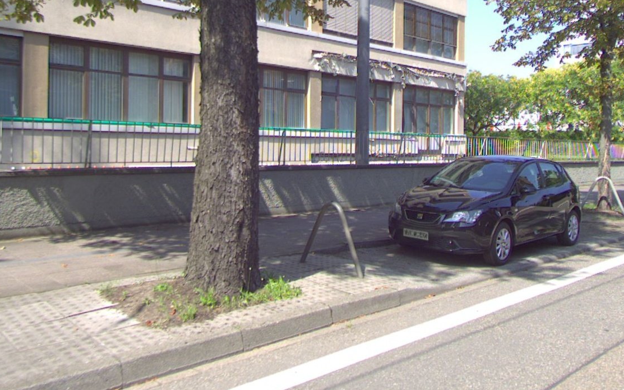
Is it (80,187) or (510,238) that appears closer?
(510,238)

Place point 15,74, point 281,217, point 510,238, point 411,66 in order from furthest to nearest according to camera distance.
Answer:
1. point 411,66
2. point 15,74
3. point 281,217
4. point 510,238

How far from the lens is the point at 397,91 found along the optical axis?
28.0m

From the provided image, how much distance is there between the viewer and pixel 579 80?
130 feet

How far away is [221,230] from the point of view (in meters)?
9.17

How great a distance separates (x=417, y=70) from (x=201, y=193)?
83.1ft

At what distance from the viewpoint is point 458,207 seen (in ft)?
24.5

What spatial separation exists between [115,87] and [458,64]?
20372 mm

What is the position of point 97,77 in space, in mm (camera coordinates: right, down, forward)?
(-7082, -3725, 17880)

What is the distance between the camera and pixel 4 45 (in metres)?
15.8

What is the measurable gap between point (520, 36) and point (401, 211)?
23.7 feet

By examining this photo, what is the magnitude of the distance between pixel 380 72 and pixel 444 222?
2032cm

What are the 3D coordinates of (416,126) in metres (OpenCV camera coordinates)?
(5.53, -3.51, 29.51)

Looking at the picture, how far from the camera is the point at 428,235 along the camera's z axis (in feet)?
25.0

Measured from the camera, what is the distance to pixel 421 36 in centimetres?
2931

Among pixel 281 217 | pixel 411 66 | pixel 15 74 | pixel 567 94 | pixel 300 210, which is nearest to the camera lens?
pixel 281 217

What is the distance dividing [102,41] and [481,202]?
14.1 meters

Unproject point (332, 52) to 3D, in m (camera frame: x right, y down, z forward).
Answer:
(0.91, -6.13, 24.51)

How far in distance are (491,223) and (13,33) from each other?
14.6m

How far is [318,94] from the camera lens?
953 inches

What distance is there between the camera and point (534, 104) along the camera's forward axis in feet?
170

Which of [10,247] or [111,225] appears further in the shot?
[111,225]

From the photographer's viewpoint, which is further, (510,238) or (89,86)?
(89,86)
